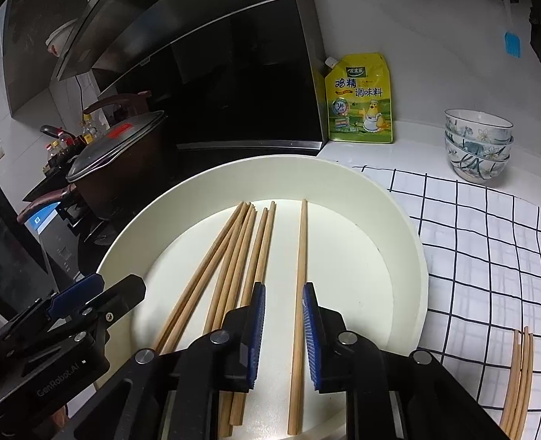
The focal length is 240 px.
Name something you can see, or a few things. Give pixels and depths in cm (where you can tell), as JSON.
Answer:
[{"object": "dish", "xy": [408, 243], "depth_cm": 15.0}, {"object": "loose chopsticks", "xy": [519, 385]}, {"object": "checked cloth", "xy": [499, 251]}]

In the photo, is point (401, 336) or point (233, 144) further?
point (233, 144)

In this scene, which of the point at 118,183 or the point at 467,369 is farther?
the point at 118,183

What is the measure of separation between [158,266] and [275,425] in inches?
8.53

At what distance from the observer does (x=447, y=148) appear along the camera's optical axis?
289 millimetres

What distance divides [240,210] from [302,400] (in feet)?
0.708

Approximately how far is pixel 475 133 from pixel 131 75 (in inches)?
32.81

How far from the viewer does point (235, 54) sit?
390 mm

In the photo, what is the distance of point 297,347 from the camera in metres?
0.162

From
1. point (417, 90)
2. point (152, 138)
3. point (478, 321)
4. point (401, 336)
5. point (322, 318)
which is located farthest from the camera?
point (417, 90)

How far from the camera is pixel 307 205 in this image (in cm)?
27.8

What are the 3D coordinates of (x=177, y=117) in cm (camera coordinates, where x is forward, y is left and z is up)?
(59.1, 25.7, 28.3)

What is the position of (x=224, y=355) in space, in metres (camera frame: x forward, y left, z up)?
(0.070, 0.016, -0.044)

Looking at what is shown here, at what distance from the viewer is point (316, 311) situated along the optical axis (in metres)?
0.093

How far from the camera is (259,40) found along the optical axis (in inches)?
13.67

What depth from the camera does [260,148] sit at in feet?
1.680

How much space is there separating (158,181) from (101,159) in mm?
94

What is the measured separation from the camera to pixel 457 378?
0.393ft
